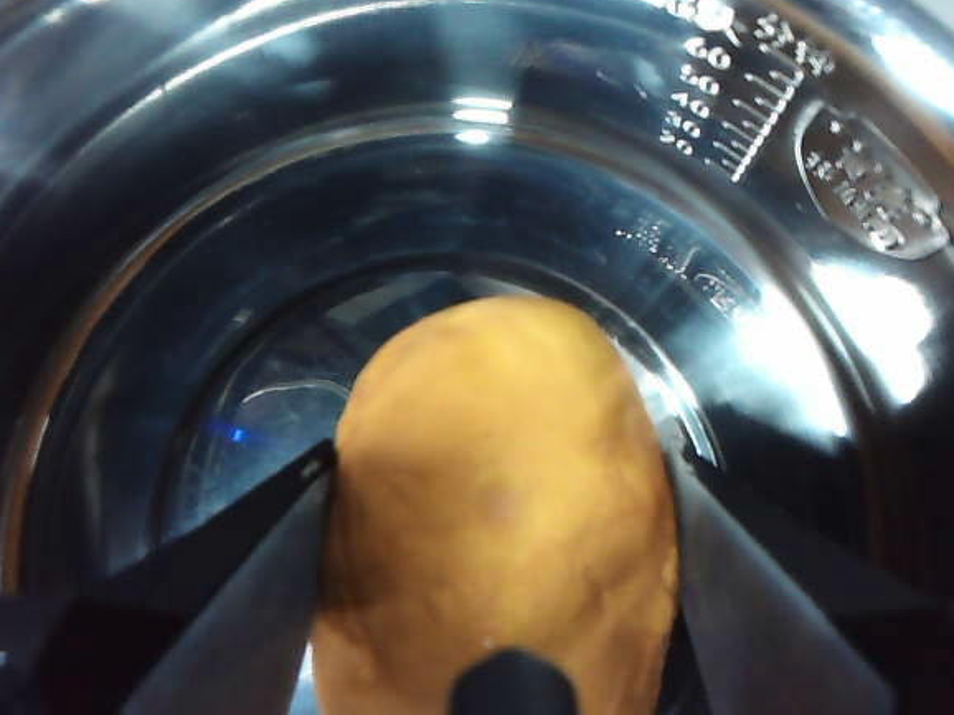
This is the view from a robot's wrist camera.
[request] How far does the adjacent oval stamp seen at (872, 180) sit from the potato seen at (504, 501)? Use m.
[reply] ~0.072 meters.
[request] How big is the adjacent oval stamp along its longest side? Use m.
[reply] ~0.027 meters.
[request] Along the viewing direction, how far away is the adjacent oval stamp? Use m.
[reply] ~0.112 meters.
